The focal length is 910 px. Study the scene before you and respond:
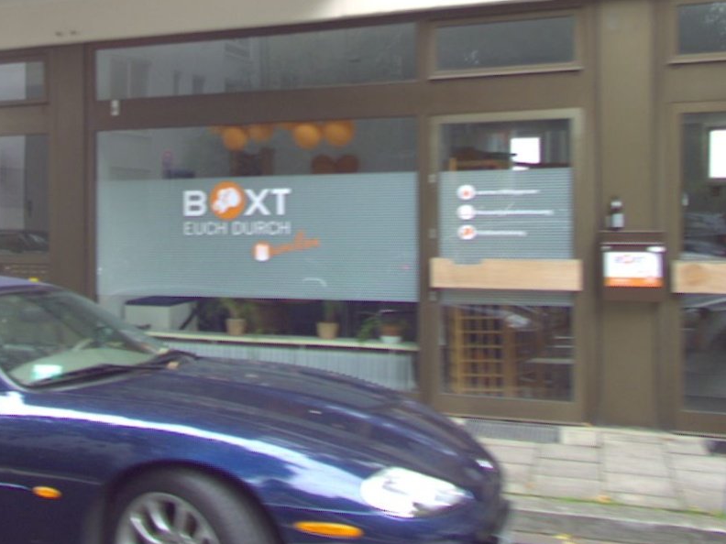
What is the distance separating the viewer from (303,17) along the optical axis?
6635mm

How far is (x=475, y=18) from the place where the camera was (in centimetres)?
648

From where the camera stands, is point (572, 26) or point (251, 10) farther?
point (572, 26)

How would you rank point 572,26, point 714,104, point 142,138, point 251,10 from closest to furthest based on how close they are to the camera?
point 714,104, point 251,10, point 572,26, point 142,138

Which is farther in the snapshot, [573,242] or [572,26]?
[572,26]

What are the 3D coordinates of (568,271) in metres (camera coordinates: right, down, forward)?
(1.31, -0.01, 6.38)

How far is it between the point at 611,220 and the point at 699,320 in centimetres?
78

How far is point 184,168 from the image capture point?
920 centimetres

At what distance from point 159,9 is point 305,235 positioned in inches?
81.9

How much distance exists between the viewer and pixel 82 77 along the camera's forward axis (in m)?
7.15

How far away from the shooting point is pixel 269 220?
22.7ft

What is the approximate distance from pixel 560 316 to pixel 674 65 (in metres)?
2.07

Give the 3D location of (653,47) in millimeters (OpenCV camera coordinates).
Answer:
(1817, -1411, 6238)

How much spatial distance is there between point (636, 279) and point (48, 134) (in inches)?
179

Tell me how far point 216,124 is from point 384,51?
6.19 ft

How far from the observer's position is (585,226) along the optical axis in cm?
644

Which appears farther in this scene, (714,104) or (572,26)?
(572,26)

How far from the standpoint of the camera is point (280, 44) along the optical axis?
24.5 ft

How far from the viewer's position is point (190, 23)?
6.81 metres

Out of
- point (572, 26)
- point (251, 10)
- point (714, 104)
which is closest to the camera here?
point (714, 104)

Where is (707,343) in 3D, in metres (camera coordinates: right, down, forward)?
(2.09, 0.42, 6.27)

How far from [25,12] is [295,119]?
252 cm

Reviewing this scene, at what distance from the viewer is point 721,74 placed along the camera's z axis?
620cm
